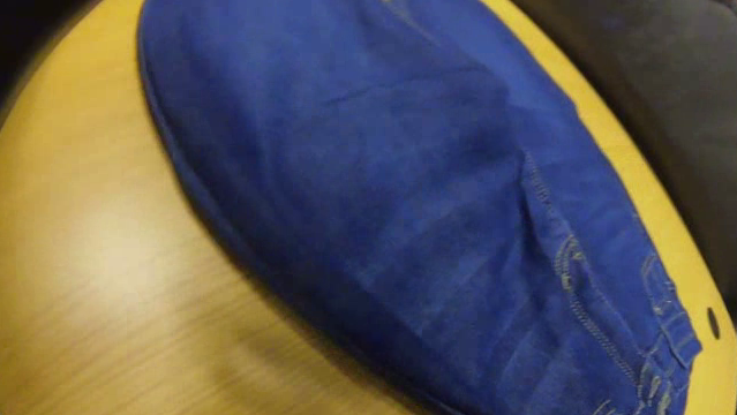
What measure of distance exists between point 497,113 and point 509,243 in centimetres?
10.6

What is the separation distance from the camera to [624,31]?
1.417 ft

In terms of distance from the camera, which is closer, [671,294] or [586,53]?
[671,294]

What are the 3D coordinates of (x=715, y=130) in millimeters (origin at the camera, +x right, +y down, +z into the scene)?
(482, -177, 364)

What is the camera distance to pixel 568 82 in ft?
1.502

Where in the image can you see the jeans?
(422, 214)

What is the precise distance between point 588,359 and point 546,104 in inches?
11.11

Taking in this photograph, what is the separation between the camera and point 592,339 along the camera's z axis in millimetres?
173

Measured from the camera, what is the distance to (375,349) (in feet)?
0.422

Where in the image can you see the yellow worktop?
(157, 387)

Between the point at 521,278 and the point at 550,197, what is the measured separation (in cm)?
9.5

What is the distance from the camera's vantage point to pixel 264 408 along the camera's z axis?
0.106 m

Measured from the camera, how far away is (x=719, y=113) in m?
0.350

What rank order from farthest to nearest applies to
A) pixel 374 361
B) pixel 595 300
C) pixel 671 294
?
pixel 671 294
pixel 595 300
pixel 374 361

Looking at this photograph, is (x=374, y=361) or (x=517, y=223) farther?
(x=517, y=223)

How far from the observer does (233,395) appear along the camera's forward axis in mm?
105

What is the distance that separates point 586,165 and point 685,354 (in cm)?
23.7

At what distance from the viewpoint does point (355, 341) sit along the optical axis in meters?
0.130

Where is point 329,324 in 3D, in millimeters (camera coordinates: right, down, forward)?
(-17, 48, 133)
